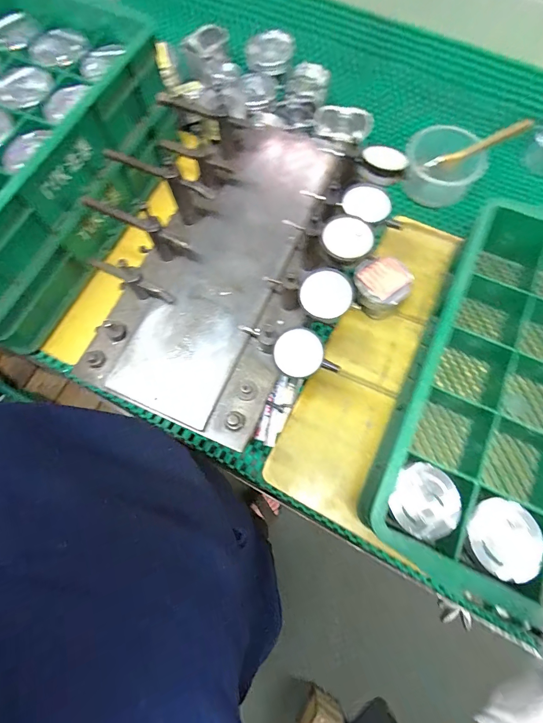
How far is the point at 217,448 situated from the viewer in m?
0.513

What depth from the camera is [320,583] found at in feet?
4.016

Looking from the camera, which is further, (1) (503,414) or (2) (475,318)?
(2) (475,318)

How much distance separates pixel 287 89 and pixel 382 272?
1.376 feet

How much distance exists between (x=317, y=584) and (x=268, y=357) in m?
1.148

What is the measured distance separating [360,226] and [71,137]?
0.401m

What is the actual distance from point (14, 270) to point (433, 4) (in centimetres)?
120.1

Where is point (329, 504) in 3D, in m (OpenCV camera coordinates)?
(0.081, 0.199, 0.482)

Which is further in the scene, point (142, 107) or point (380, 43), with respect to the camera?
point (380, 43)

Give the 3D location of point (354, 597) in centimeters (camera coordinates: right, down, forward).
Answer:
(28.4, 80.7, 118.8)

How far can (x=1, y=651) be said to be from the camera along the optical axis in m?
0.145

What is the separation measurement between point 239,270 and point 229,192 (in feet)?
0.423

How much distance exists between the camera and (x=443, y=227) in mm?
632

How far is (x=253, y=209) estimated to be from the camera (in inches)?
18.17

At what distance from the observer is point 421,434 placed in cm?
50.6

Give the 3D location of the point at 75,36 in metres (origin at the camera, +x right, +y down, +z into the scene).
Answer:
(-0.313, -0.519, 0.552)

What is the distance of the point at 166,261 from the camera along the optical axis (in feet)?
1.444

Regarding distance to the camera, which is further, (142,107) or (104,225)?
(104,225)

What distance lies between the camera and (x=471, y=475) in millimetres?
428

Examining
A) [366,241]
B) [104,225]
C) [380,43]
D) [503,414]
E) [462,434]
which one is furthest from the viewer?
[380,43]

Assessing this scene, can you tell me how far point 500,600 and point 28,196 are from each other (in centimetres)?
71.7

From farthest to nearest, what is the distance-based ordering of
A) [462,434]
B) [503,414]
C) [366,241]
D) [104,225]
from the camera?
[104,225] > [462,434] > [503,414] > [366,241]

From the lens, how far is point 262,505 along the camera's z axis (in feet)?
3.759
